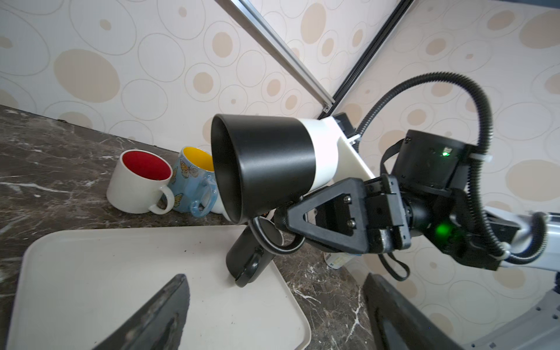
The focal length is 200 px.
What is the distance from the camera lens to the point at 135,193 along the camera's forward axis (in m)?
0.333

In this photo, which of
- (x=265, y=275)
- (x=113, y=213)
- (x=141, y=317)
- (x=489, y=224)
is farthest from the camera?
(x=265, y=275)

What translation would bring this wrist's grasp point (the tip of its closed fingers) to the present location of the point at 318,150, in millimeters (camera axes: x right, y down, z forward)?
(36, -71, 75)

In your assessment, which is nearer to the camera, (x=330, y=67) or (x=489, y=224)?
(x=489, y=224)

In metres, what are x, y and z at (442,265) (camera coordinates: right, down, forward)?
(0.506, 0.260, 0.601)

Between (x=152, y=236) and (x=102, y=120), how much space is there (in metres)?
0.350

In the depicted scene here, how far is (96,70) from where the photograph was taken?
1.430ft

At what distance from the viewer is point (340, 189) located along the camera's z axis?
0.607 ft

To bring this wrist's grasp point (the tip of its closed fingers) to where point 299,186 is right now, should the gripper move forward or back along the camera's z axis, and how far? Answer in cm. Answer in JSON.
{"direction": "forward", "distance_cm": 6.9}

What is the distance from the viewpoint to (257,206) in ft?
0.486

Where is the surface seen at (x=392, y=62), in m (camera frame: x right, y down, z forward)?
(0.469, -0.432, 0.799)

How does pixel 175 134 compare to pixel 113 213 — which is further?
pixel 175 134

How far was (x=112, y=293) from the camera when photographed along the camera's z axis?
25.0 centimetres

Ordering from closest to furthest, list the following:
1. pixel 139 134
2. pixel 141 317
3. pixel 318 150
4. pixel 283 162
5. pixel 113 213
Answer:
1. pixel 141 317
2. pixel 283 162
3. pixel 318 150
4. pixel 113 213
5. pixel 139 134

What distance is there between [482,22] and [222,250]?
40.14 inches

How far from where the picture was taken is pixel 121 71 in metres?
0.461

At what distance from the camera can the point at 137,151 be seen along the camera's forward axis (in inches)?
14.43

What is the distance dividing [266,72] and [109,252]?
1.996 feet

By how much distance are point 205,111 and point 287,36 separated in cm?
34.5

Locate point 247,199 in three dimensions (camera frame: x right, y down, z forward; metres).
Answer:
(-0.021, 0.016, 0.140)

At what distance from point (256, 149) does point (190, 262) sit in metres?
0.303

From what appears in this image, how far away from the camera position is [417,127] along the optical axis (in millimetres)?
702

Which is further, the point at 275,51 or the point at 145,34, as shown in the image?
the point at 275,51

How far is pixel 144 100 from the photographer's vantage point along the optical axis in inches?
20.47

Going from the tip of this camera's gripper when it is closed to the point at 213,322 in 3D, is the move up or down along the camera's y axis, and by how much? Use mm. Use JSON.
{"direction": "down", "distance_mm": 158}

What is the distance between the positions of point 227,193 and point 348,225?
119 millimetres

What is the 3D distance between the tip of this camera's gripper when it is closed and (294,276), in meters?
0.450
